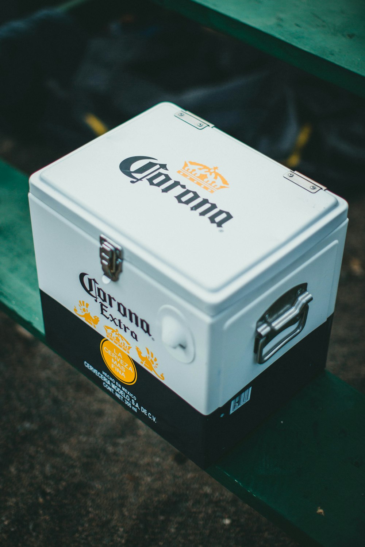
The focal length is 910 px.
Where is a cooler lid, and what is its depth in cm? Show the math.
Position in the image: (190, 203)
Edge pixels: (37, 173), (324, 236)
Size in the image = sqrt((324 - 37)**2 + (236 - 173)**2) = 294 px
Actual size ~ 35.1 cm
Depth = focal length * actual size / size in the image = 910 * 35.1 / 294 = 108.6 cm
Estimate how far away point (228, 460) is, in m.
1.172
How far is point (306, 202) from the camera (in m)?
1.089
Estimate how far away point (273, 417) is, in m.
1.224
